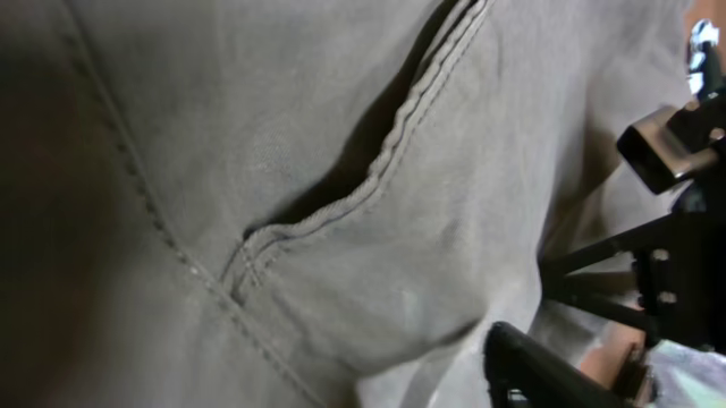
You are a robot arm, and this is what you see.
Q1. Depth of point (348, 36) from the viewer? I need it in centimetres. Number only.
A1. 10.9

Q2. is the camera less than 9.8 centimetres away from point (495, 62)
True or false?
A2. false

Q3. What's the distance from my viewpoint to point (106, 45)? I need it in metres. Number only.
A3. 0.069

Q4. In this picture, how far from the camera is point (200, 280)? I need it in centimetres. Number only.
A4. 8.6

